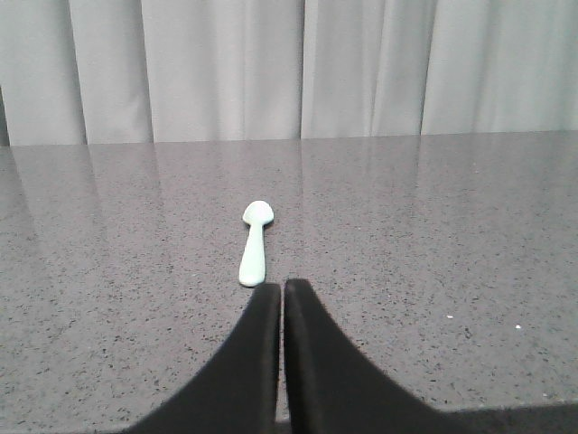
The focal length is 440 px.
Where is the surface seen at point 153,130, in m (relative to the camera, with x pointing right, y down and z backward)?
(-0.226, -0.125, -0.827)

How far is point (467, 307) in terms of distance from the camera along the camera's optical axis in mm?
334

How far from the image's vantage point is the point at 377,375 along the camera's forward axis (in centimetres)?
7.7

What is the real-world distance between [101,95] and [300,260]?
0.566m

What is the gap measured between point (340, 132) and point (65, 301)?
2.003 feet

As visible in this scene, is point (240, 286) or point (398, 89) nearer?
point (240, 286)

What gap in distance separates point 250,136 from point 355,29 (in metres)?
0.264

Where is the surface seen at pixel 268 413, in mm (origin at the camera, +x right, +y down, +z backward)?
(-1, 30, -65)

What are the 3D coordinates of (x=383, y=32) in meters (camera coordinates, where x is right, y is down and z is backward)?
(0.181, -0.287, -0.780)

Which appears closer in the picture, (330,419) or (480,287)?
(330,419)

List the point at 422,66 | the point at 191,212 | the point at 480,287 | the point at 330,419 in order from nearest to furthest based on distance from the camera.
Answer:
the point at 330,419 < the point at 480,287 < the point at 191,212 < the point at 422,66

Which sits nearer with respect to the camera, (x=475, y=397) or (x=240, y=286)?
(x=475, y=397)

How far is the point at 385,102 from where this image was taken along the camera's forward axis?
2.728ft

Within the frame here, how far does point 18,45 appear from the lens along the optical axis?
2.504 feet

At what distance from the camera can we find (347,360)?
0.266 ft

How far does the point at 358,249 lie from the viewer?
424 millimetres

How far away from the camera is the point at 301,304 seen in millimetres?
103

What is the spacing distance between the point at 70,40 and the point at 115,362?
65.7 centimetres

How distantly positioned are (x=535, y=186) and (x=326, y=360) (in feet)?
1.933

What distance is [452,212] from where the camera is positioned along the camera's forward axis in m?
0.505

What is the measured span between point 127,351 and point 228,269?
0.383 ft

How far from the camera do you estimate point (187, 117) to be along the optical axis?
2.712ft

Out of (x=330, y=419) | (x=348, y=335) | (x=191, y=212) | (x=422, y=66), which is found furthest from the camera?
(x=422, y=66)
